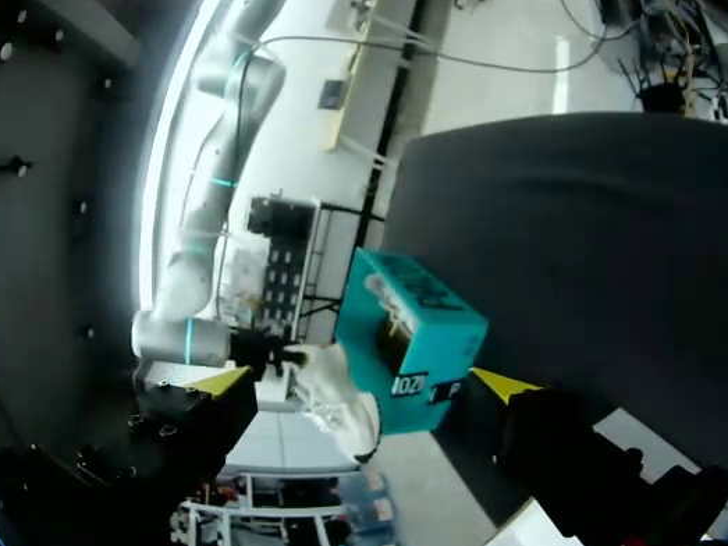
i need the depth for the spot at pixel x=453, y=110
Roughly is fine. 2.0 metres
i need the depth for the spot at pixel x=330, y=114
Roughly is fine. 2.8 metres
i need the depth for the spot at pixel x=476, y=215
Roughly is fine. 0.6 metres
